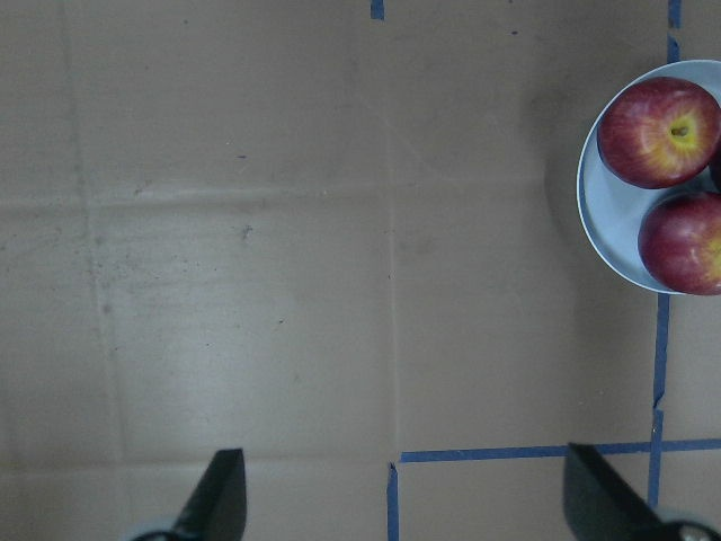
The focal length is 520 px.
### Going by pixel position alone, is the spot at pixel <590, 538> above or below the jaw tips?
Below.

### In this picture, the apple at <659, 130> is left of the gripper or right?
Right.

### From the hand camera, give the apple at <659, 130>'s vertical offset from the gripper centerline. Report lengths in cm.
13.1 centimetres up.

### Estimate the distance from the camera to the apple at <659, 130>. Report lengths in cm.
Roughly 35.6 centimetres.

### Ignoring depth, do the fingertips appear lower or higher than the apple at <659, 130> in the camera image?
Lower.

